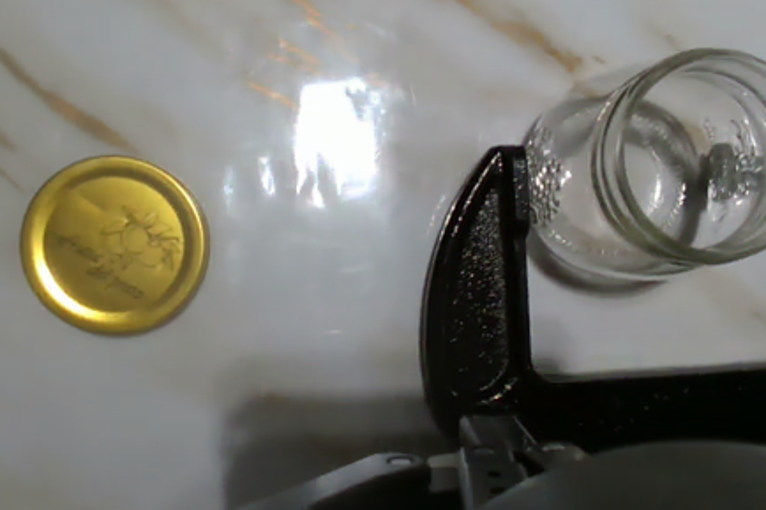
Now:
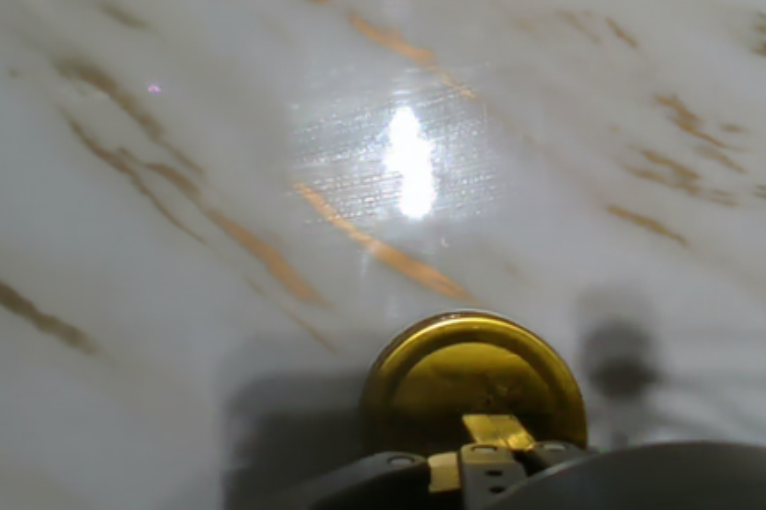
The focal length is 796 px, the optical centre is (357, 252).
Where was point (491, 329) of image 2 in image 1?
[137, 168]
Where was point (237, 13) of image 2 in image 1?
out of view
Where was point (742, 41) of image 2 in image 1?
out of view
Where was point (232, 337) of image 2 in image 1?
out of view
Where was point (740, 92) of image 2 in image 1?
out of view
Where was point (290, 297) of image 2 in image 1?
out of view
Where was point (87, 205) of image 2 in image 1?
out of view
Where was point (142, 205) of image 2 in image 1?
out of view
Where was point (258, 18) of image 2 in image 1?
out of view
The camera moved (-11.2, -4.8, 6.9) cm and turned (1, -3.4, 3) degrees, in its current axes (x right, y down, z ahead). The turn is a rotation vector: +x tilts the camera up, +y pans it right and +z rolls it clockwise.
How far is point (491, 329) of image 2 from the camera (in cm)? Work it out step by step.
In image 1: (137, 168)
Lens distortion: small
Corrected for the turn = (137, 168) rotated by (-1, 3.4, -3) degrees = (184, 193)
Parallax in x = 184 − 491 = -307 px
Pixels from centre = 184 − 357 = -173 px
Depth = (focal length × move right − pixels from centre × move ahead) / parallax = (796 × (-11.2) − (-173) × 6.9) / (-307) = (-8915.2 − (-1193.7)) / (-307) = -7721.5 / (-307) = 25.2 cm
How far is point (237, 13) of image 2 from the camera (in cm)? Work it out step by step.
In image 1: out of view, so can't triangulate
Estimated depth ≈ 26.4 cm
